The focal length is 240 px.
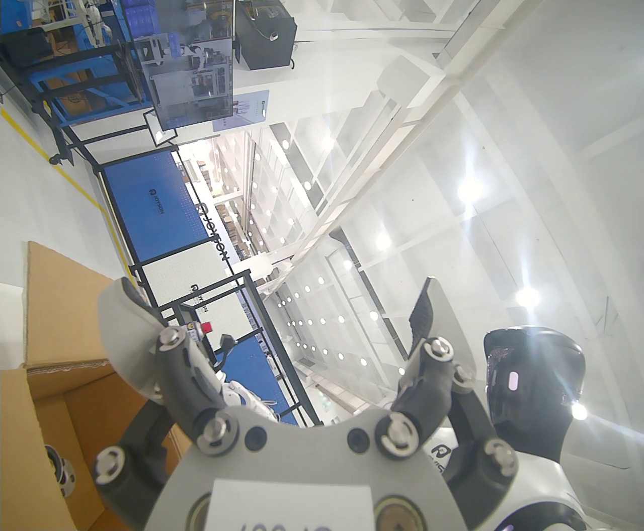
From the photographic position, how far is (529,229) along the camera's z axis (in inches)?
156.50

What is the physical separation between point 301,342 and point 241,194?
456.7cm

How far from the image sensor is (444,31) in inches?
135.92

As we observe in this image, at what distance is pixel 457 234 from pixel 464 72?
2.894 meters

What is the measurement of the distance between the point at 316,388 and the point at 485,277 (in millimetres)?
5039

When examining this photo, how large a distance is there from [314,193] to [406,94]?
2.936 meters

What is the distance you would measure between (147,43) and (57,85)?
101.6 cm

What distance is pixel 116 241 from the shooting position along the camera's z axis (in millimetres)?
2714

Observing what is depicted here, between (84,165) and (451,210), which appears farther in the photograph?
(451,210)

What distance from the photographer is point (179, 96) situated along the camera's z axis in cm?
231.6

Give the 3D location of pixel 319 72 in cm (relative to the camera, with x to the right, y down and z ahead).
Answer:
(16.6, -286.7, 338.9)

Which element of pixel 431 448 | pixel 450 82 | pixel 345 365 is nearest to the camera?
pixel 431 448

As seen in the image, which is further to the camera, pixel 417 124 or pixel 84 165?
pixel 417 124

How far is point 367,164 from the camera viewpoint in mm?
5175

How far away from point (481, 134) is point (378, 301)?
3988 millimetres

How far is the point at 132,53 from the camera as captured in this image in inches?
70.91

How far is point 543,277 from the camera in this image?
392.5 centimetres

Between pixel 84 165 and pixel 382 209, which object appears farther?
pixel 382 209

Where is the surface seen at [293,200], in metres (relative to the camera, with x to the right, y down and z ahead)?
(-0.381, -1.839, 6.429)

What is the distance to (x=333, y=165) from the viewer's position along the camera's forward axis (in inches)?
229.76

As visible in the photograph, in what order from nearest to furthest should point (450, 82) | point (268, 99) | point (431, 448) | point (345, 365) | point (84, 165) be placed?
point (431, 448), point (84, 165), point (268, 99), point (450, 82), point (345, 365)

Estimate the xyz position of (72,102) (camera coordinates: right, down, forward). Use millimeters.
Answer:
(-2366, -1678, 2180)

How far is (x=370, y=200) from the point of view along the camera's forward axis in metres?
5.858
